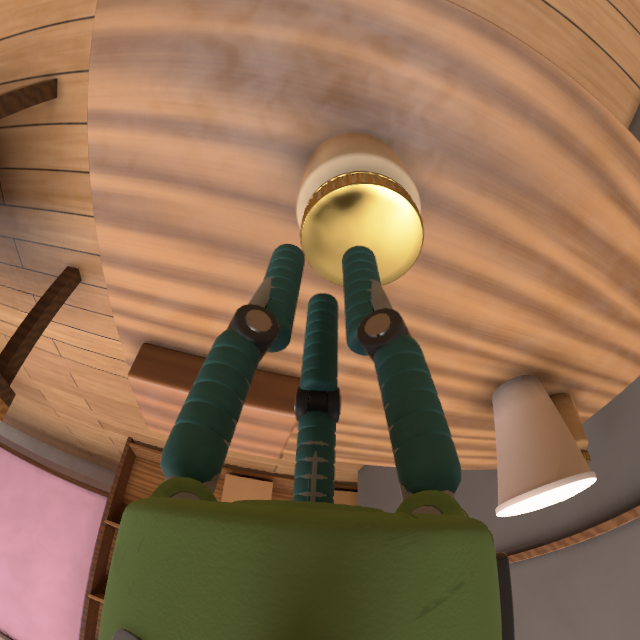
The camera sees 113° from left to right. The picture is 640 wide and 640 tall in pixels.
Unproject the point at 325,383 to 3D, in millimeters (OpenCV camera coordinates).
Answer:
(2, 22, 112)

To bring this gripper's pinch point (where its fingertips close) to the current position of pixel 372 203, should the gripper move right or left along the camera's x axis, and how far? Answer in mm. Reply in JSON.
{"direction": "right", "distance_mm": 24}

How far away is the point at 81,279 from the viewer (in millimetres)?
1161

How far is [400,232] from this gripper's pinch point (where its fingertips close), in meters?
0.058

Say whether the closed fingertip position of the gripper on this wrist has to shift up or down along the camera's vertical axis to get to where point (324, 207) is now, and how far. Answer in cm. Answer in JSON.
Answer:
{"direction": "up", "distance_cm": 4.2}

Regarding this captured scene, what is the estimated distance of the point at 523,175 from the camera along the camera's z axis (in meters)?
0.214

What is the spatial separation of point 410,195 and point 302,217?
0.202ft

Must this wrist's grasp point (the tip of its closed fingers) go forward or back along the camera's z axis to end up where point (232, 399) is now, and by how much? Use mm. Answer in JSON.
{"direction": "back", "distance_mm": 57}

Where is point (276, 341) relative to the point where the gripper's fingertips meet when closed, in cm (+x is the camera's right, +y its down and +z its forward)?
(-1.4, 1.8, -3.2)

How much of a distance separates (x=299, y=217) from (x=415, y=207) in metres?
0.069

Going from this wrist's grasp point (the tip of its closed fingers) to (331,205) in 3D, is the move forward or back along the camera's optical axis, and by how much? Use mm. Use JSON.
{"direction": "forward", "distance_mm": 19}

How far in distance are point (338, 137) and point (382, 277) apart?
0.106 meters

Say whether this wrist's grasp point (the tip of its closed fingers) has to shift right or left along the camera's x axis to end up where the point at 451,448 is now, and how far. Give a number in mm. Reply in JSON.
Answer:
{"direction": "right", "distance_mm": 26}

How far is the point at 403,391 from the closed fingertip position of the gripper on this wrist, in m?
0.067

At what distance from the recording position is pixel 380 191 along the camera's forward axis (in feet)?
0.465

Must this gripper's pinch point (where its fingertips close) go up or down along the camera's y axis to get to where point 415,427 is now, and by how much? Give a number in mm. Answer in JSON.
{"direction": "down", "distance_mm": 35}

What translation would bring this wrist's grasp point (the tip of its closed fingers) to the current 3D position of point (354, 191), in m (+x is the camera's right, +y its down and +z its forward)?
(0.015, -0.048, 0.013)

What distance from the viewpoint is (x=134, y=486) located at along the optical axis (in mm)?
2299

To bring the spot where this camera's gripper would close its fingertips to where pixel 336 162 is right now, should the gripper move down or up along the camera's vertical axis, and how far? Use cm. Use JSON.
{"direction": "up", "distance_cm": 7.3}

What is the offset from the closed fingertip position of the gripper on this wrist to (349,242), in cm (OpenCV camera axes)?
(1.4, -2.8, 3.3)
